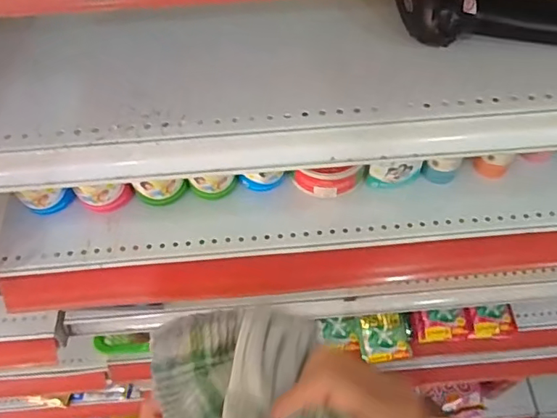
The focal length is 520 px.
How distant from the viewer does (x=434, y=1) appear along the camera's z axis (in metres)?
0.361

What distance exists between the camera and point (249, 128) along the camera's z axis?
0.366 m

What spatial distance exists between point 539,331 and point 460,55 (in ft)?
1.907

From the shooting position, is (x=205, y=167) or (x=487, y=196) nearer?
(x=205, y=167)

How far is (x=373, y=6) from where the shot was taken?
1.425 feet

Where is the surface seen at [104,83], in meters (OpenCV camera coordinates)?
(-0.132, -0.096, 0.392)

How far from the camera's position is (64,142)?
1.204 feet

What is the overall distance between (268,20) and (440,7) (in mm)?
139

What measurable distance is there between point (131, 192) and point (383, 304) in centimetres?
36.0

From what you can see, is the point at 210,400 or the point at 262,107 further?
the point at 262,107

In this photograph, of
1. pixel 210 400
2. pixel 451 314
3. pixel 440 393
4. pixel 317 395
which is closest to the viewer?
pixel 317 395

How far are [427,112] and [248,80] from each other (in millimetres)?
134

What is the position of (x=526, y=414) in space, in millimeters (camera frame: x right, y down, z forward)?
(614, 507, 1274)

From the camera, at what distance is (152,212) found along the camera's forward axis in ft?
1.662

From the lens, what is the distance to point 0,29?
0.417 m

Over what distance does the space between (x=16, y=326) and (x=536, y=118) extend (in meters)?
0.623

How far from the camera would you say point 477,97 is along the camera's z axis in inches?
14.54

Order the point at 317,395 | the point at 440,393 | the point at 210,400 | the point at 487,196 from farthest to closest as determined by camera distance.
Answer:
the point at 440,393 → the point at 487,196 → the point at 210,400 → the point at 317,395

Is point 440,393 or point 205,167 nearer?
point 205,167

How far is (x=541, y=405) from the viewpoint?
4.205 feet

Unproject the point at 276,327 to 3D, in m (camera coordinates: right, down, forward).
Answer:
(-0.001, 0.066, 0.285)

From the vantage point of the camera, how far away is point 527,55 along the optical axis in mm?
393

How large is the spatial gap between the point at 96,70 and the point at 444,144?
0.881 ft
